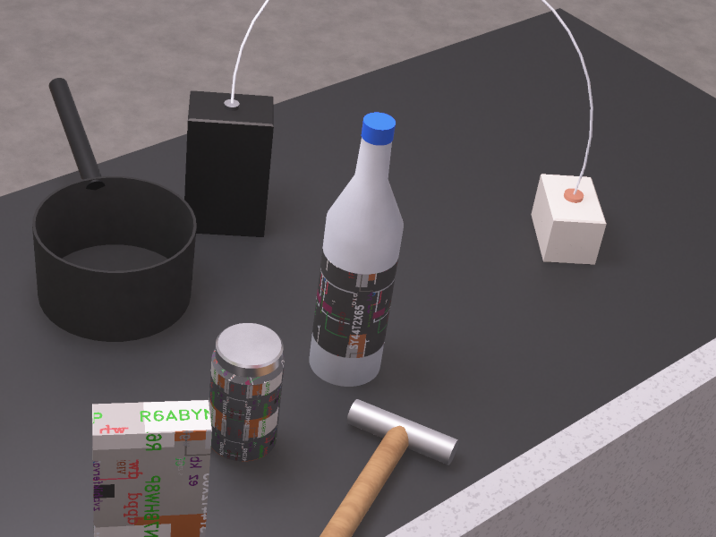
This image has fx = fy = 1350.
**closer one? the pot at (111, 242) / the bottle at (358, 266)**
bottle

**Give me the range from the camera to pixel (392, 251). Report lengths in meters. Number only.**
1.30

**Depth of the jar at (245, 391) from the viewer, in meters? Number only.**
1.23

